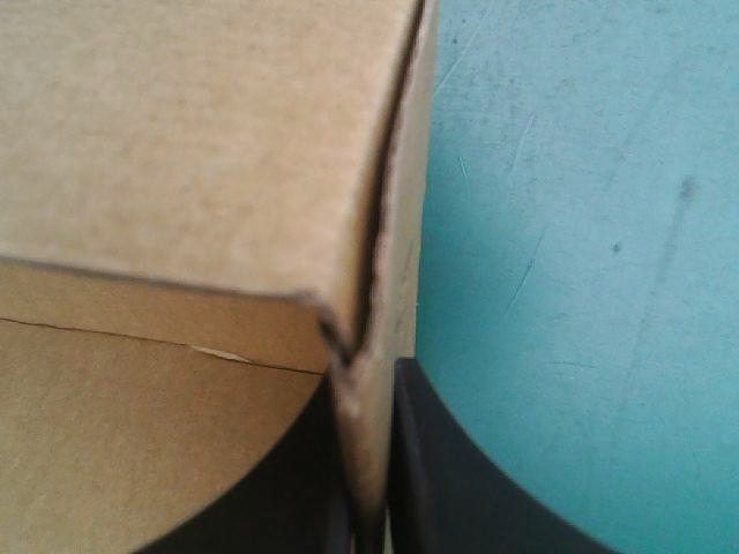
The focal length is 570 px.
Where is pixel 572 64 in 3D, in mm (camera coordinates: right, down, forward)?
(87, -80, 246)

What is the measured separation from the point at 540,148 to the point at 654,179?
4.8 cm

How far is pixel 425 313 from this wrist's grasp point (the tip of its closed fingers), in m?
0.14

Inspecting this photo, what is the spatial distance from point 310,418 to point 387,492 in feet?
0.06

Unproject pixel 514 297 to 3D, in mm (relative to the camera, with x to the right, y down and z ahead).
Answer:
(65, 21, 255)

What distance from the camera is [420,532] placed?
64mm

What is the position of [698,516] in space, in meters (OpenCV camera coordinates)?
(0.142, 0.115, 0.247)

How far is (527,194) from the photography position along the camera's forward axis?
25.2 centimetres

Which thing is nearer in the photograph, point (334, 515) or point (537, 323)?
point (334, 515)

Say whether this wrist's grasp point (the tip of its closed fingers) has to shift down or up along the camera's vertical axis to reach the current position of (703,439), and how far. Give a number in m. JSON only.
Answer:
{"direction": "down", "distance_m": 0.048}

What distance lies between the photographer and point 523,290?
0.834 feet

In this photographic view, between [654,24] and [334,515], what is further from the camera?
[654,24]

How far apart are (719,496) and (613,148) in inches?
6.13

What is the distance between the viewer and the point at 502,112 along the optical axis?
0.25 meters

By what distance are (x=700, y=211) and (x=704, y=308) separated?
41 millimetres

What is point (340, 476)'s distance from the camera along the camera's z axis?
7.7cm

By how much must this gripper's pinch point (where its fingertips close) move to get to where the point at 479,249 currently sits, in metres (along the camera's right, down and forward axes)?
(0.049, -0.032, 0.134)

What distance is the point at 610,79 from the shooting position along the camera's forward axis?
0.24 m

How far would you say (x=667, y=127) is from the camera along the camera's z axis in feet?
0.79

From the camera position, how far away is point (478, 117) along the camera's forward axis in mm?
254

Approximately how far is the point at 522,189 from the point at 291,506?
0.21 meters

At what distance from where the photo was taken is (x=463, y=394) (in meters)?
0.26

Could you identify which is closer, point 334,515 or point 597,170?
point 334,515

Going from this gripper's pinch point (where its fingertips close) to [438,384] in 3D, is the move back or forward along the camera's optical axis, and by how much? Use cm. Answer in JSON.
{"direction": "forward", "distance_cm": 14.1}

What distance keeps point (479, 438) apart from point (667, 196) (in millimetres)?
133
